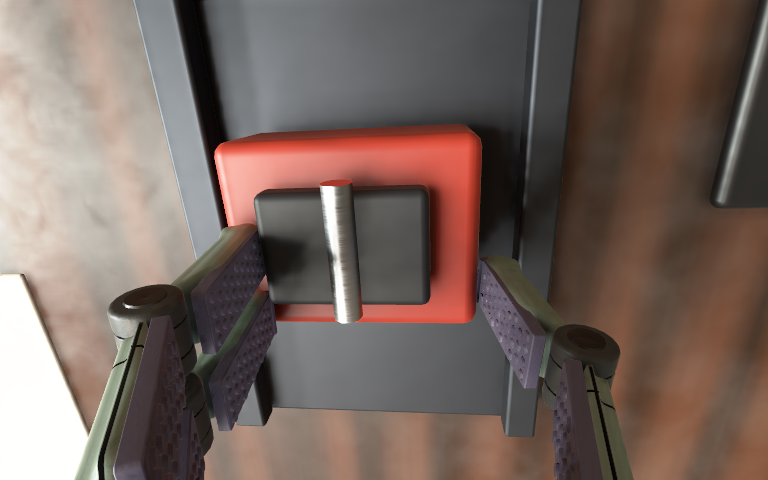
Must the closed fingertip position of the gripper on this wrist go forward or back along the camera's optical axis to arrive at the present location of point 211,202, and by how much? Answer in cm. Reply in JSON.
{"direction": "forward", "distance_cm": 3.6}

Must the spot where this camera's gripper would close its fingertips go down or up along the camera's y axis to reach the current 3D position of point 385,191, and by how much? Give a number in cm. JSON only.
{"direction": "up", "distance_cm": 3.5}

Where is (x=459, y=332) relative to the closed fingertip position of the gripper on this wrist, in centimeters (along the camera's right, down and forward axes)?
(4.1, 2.6, 6.2)

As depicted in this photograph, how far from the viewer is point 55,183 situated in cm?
19.4

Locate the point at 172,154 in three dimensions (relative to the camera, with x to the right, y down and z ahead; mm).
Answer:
(-88, -36, 162)

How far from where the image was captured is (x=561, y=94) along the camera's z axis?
0.139 m

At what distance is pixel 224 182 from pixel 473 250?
0.088 metres

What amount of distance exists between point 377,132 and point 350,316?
63 mm

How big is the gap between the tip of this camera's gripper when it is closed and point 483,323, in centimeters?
8.1

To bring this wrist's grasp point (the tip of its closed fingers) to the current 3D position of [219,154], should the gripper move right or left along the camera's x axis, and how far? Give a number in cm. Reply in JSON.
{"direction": "left", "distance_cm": 5.2}

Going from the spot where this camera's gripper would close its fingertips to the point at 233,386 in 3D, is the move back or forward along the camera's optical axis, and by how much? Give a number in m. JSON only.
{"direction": "back", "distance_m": 0.023}

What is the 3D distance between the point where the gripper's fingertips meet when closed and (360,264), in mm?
14

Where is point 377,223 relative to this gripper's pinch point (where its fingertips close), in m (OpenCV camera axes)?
(0.001, -0.025, -0.011)

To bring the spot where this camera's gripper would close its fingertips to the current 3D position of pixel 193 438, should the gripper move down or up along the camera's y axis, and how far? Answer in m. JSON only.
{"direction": "down", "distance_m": 0.025}

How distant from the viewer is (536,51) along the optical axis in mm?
135

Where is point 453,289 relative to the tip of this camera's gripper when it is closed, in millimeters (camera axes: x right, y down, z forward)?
(28, -2, 6)

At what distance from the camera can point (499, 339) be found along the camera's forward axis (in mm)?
121

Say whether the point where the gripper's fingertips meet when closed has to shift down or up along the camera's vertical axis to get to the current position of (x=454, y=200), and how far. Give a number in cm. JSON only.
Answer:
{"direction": "up", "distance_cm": 3.3}

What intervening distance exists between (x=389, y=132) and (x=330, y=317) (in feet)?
0.234

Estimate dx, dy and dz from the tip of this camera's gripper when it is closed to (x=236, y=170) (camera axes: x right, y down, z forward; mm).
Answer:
(-46, -43, -1)
